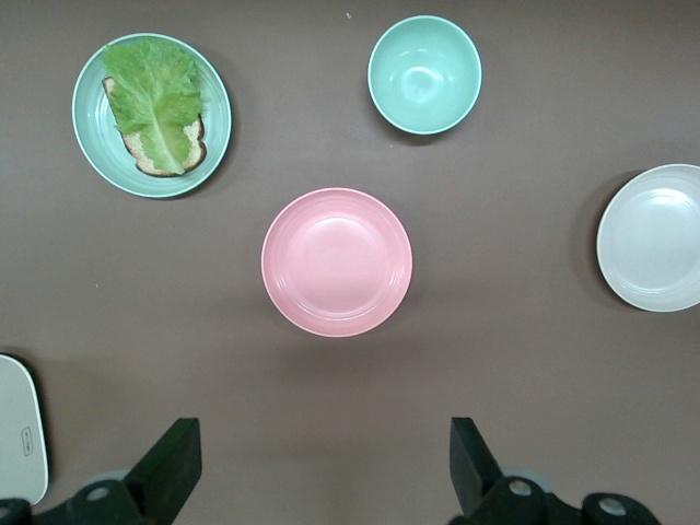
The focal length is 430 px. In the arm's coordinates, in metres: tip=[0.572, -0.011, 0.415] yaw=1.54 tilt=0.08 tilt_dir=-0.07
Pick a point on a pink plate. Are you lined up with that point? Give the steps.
Pink plate: at (336, 248)
Spot straight below the gripper: (346, 261)
Gap right in the picture ≈ -0.015 m
Gap up in the picture ≈ 0.018 m
Picture right, in the arm's axes = (cos(yaw), sin(yaw)) = (cos(1.54), sin(1.54)) = (0.031, 1.000)
Picture up, in the arm's axes = (-sin(yaw), cos(yaw)) = (-1.000, 0.031)
Move = gap right × picture right + gap up × picture up = -0.015 × (0.031, 1.000) + 0.018 × (-1.000, 0.031) = (-0.018, -0.014) m
New position = tip + move = (0.572, -0.011) + (-0.018, -0.014) = (0.554, -0.025) m
Length of the move = √((-0.018)² + (-0.014)²) = 0.023 m
Lined up (within 0.02 m)? 0.023 ≥ 0.02, so no
